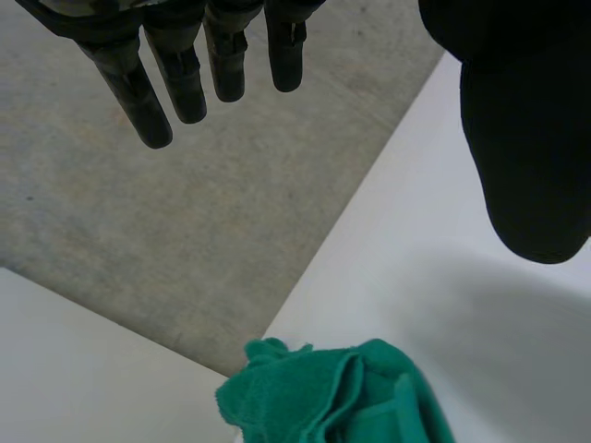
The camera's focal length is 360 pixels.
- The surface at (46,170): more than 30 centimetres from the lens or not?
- yes
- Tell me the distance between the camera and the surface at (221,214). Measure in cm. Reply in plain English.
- The image puts the surface at (221,214) at a depth of 65.1 centimetres.
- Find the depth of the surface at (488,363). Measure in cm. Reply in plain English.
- In camera coordinates, the surface at (488,363) has a depth of 23.4 centimetres.
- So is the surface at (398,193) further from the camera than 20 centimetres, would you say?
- yes
